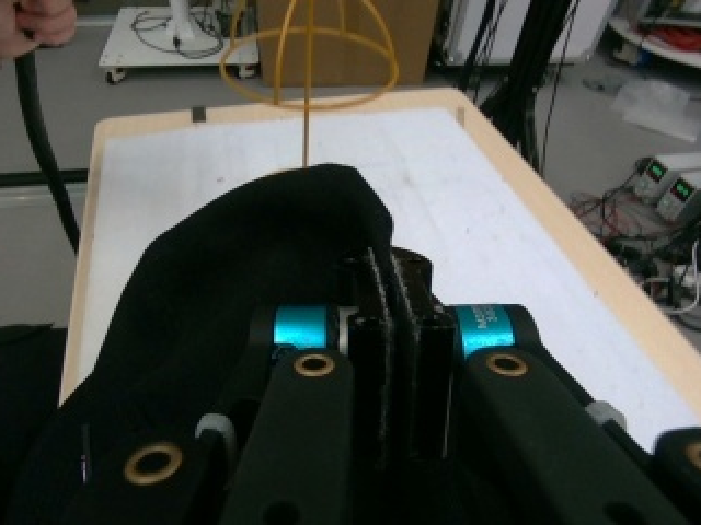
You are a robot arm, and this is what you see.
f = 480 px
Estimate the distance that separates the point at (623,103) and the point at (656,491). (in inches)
99.3
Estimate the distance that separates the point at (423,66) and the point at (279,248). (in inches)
87.4
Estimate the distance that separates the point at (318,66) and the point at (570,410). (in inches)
88.1
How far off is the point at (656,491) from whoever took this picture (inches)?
1.9
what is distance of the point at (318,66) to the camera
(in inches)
82.9
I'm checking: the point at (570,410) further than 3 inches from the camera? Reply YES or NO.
NO
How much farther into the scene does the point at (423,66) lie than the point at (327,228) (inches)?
79.1
